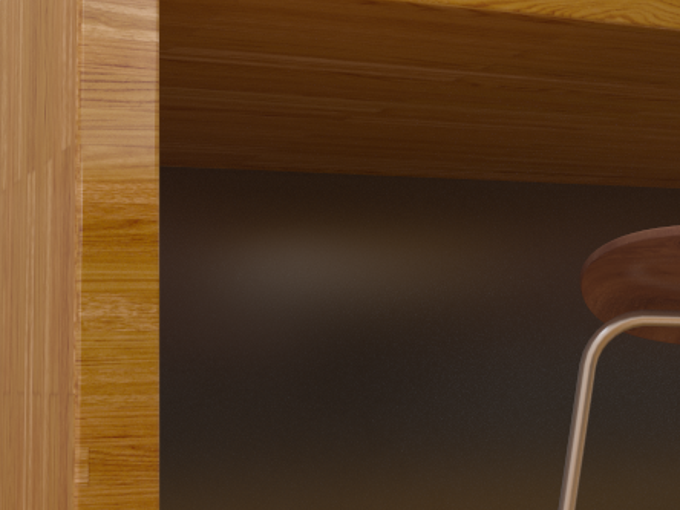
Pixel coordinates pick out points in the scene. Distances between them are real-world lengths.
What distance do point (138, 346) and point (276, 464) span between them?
0.82 meters

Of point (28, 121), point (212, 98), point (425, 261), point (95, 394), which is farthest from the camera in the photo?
point (425, 261)

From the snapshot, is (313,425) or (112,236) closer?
(112,236)

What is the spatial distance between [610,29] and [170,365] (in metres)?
0.75

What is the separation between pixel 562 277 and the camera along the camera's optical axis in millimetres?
1767

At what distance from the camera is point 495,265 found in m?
1.73

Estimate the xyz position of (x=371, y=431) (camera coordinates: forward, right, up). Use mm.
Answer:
(1636, 38, -209)

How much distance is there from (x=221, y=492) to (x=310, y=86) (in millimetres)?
594

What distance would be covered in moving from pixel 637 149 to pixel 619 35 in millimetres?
547

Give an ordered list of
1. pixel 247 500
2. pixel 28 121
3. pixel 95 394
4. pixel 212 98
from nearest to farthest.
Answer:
pixel 95 394 → pixel 28 121 → pixel 212 98 → pixel 247 500

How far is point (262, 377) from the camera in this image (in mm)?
1586

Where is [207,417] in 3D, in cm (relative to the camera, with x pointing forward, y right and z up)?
(156, -15, -18)

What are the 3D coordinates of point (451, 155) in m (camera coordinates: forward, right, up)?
(1.52, 0.13, 0.11)

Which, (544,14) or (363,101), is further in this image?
(363,101)

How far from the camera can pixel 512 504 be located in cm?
171

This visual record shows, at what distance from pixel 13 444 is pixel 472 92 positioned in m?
0.50

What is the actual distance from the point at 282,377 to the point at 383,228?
0.73ft

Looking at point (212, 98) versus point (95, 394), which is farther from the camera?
point (212, 98)

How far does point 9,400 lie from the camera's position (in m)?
0.93

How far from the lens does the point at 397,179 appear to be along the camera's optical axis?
1.68 m

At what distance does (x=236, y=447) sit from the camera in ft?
5.14

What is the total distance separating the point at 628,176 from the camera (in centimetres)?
173

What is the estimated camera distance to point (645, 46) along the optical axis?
1013 millimetres
